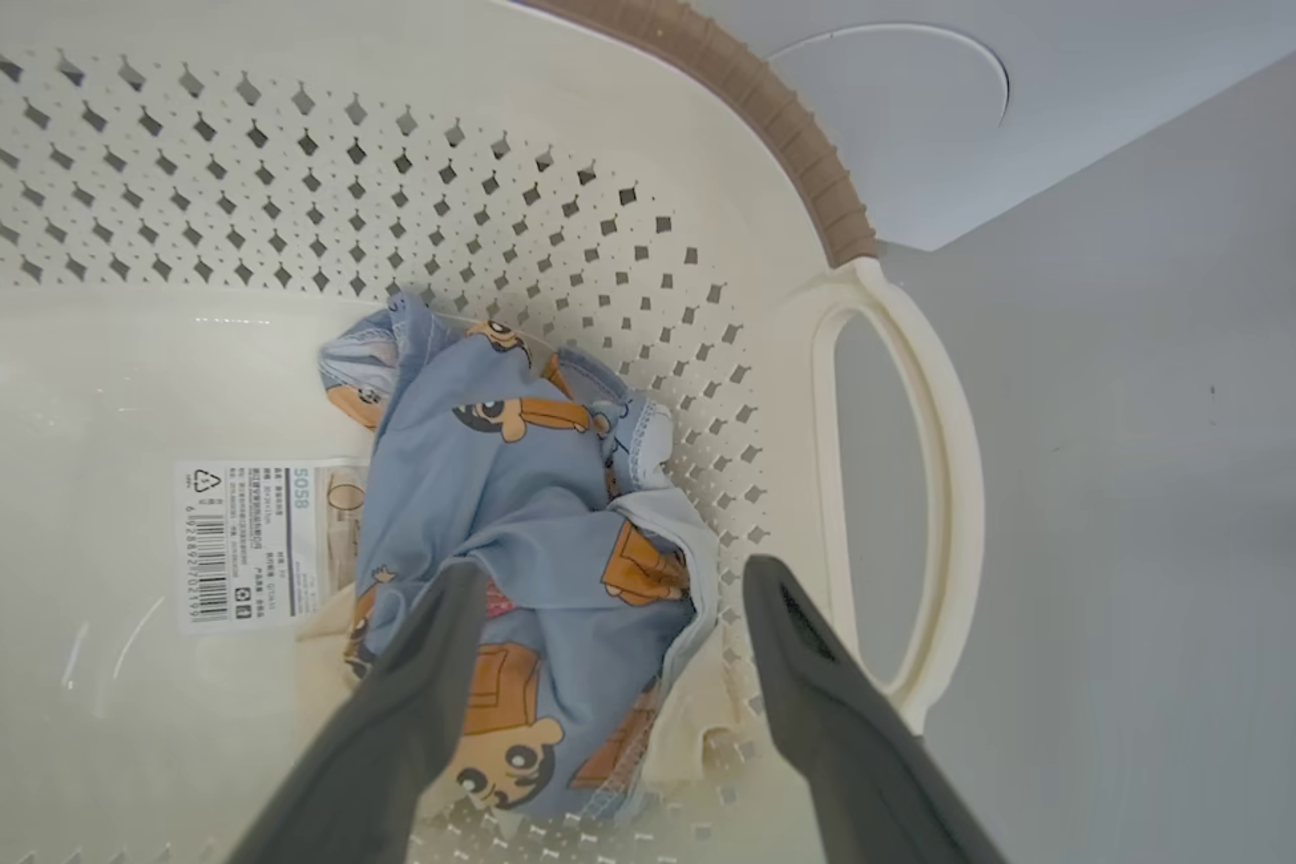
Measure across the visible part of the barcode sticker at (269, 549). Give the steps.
Real size ≈ 5.5 cm
Edges: (269, 461), (269, 626)
Apparent size = 626 - 461 = 165 px
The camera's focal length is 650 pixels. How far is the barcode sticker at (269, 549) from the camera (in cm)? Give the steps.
Depth = focal length × real size / apparent size = 650 × 5.5 / 165 = 21.7 cm
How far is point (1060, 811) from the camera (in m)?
0.338
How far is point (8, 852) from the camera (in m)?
0.175
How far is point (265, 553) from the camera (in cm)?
21.7
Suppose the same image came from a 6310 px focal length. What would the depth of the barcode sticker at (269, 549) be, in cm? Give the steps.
Depth = focal length × real size / apparent size = 6310 × 5.5 / 165 = 210.3 cm
